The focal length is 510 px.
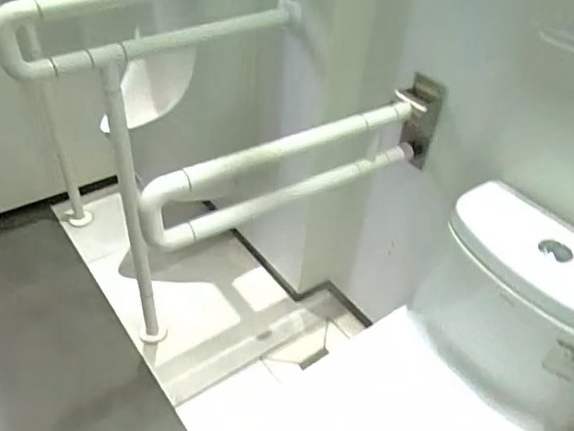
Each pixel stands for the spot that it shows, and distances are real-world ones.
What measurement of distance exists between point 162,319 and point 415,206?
32.03 inches

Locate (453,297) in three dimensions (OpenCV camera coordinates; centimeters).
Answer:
(33.0, 16.2, 101.8)

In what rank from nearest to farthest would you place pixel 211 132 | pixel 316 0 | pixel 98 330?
pixel 316 0 < pixel 211 132 < pixel 98 330

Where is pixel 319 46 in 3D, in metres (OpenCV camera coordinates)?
(0.073, -0.384, 1.181)

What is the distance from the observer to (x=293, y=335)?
5.113 feet

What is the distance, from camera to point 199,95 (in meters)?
1.291

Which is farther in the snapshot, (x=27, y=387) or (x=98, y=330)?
(x=98, y=330)

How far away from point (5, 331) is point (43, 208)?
0.561m

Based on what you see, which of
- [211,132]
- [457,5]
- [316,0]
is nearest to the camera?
[316,0]

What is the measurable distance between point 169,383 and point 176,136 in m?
0.684

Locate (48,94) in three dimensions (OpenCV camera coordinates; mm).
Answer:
(-766, -389, 1650)

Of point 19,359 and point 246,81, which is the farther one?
point 19,359

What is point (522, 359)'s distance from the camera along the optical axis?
0.849 metres

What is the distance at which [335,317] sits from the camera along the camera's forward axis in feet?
5.240

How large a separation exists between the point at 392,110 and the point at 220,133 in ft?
1.816

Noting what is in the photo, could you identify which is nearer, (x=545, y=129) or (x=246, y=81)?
(x=545, y=129)

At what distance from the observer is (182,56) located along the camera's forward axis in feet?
3.339

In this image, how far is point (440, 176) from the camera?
115.1cm

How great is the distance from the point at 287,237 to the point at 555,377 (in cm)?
93.8

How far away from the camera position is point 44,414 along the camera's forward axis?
4.503 ft

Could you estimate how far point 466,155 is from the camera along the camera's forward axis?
1074 mm

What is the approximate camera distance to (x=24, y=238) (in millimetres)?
1789

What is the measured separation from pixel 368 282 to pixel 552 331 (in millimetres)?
765
